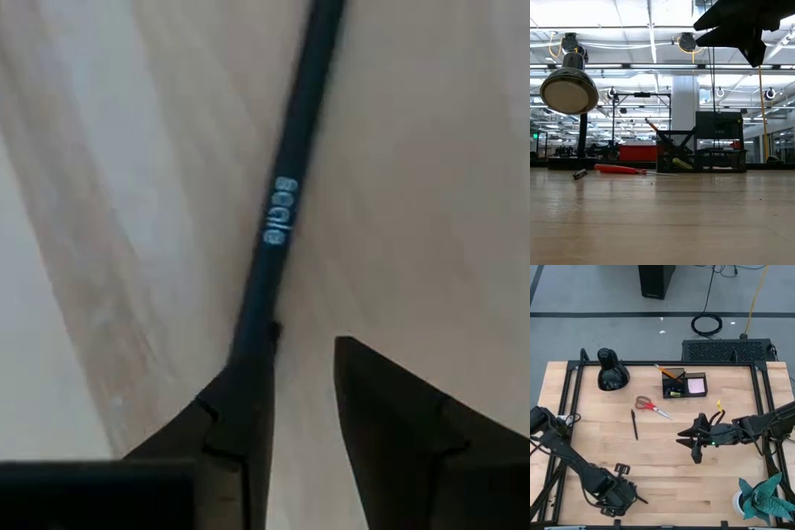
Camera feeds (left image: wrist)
depth of the thin black pen at (287, 191)
In m, please. Tell me briefly. Answer: It's 0.133 metres away.
How far away does the point at (427, 143) sit from the point where this was shot? In m, please. Tell me briefly. Answer: The camera is 0.134 metres from the point at (427, 143).
What's the distance to the point at (508, 289) from the camera position? In m, please. Tell me briefly. Answer: The point at (508, 289) sits about 0.138 metres away.
the depth at the point at (526, 374)? In m, please. Tell me briefly. Answer: Looks like 0.141 metres.
